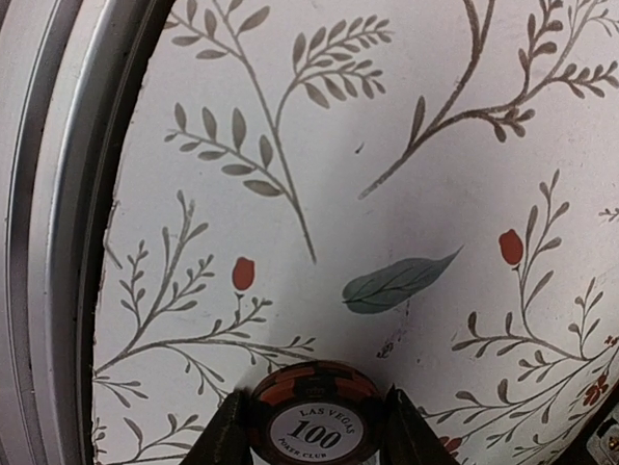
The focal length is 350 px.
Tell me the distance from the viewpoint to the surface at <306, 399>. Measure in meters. Roughly 0.081 m
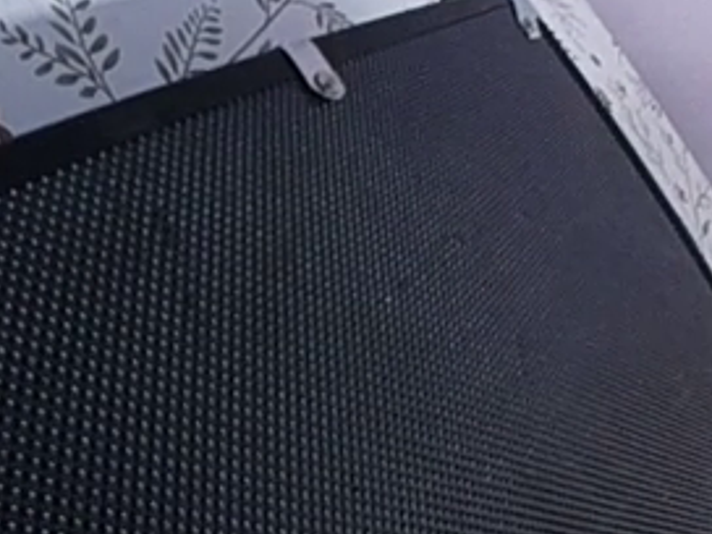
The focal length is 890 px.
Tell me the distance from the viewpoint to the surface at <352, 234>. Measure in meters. Roughly 0.165 m
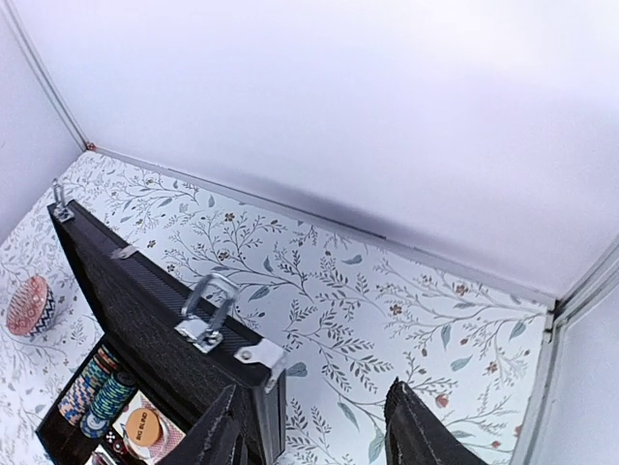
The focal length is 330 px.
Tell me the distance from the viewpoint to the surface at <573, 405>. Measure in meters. Roughly 0.251 m
